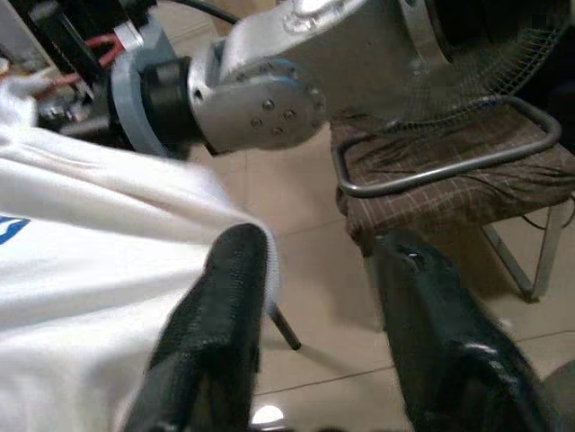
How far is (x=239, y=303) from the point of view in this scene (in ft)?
0.213

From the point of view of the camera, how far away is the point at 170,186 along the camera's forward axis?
0.466ft

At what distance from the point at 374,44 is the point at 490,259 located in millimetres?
932

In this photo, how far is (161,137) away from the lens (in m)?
0.190

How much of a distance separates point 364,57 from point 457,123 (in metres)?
0.688

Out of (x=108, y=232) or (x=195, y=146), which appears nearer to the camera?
(x=108, y=232)

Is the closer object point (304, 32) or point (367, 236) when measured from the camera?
point (304, 32)

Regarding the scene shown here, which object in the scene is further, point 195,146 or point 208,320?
point 195,146

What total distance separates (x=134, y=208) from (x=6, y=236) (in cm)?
5.6

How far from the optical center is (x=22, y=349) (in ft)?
0.361

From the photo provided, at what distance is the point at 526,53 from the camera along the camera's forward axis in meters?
0.636

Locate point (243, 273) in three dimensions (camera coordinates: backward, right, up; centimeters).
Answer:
(-7.2, -0.9, -1.1)

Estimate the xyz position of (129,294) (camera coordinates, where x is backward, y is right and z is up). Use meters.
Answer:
(-0.126, -0.056, -0.027)

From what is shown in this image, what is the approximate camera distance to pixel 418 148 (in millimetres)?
759

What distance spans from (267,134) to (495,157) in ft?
2.037

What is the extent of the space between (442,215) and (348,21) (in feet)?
1.906

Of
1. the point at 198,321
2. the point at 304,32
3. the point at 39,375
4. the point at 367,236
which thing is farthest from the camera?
the point at 367,236

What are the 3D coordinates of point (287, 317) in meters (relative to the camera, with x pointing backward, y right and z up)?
(-0.957, -0.010, -0.264)

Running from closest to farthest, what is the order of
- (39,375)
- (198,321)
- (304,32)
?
(198,321)
(39,375)
(304,32)

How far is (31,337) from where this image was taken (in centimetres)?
11.4

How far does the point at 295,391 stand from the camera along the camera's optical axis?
0.842m

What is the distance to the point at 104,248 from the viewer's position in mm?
138

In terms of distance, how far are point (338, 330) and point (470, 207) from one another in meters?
0.437
